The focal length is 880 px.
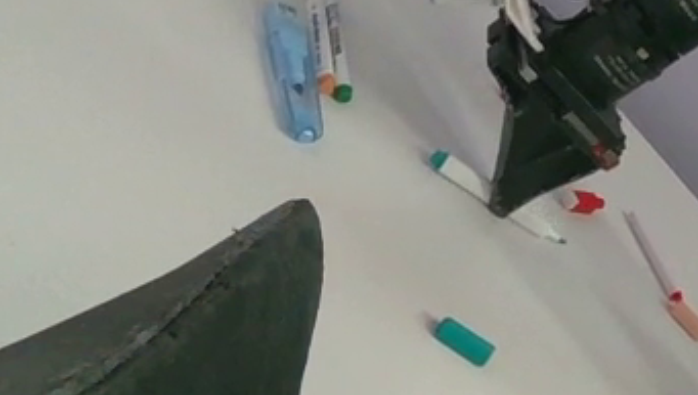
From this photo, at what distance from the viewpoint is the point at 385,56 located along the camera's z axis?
0.62 meters

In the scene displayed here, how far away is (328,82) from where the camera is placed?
1.795ft

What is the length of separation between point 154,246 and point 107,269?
0.98 inches

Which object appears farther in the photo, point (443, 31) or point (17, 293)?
point (443, 31)

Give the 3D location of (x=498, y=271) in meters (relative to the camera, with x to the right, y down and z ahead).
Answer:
(0.090, 0.045, 0.529)

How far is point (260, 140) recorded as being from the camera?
48.9 cm

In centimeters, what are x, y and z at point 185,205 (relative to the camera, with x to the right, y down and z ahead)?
(-7.1, 0.3, 43.0)

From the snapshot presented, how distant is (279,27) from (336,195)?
120 millimetres

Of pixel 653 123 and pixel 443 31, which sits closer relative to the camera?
pixel 443 31

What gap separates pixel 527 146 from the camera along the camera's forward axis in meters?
0.53

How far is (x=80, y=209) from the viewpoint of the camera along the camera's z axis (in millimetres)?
398

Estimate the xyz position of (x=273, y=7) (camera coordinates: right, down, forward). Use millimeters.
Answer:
(-45, -119, 564)

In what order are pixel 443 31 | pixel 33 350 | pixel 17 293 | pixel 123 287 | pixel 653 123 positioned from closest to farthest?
1. pixel 33 350
2. pixel 17 293
3. pixel 123 287
4. pixel 443 31
5. pixel 653 123

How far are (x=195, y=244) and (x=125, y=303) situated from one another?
1.019 ft

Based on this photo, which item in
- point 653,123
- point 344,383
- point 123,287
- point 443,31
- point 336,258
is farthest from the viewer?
point 653,123

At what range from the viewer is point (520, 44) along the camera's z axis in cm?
48.5

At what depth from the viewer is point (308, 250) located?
14.7cm

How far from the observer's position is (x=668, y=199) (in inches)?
29.05

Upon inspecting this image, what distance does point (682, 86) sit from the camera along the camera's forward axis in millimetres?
824

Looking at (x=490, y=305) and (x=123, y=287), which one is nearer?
(x=123, y=287)

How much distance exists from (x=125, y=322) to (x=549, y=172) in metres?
0.46

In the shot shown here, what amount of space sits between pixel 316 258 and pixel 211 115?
0.34 metres

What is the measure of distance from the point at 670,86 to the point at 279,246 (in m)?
0.78
